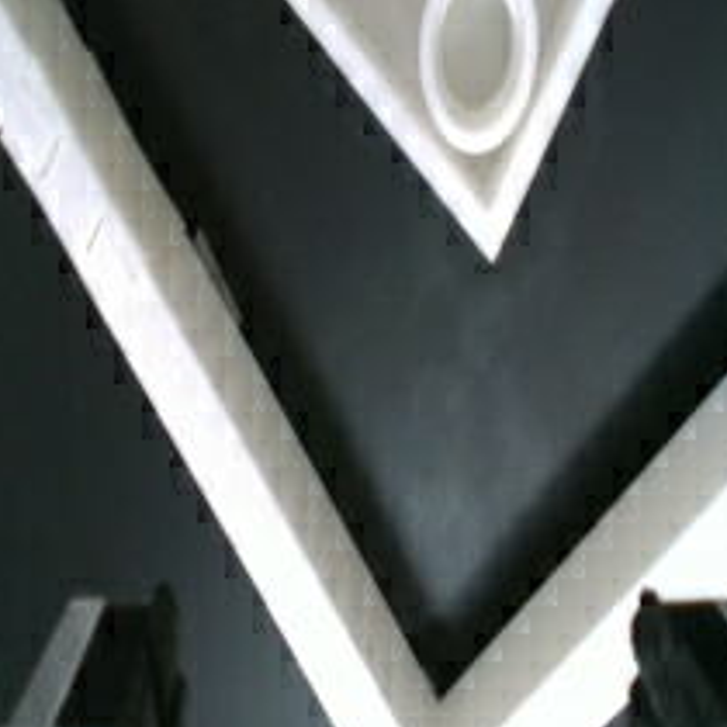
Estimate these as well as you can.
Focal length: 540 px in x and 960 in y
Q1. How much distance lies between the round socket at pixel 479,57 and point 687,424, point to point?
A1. 10.1 cm

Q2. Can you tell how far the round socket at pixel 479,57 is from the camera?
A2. 18.1 cm

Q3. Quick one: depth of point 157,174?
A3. 20.8 cm

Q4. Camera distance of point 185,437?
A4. 19.7 cm

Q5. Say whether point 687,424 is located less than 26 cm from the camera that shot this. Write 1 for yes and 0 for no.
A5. 1

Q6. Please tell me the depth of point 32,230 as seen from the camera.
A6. 22.2 cm

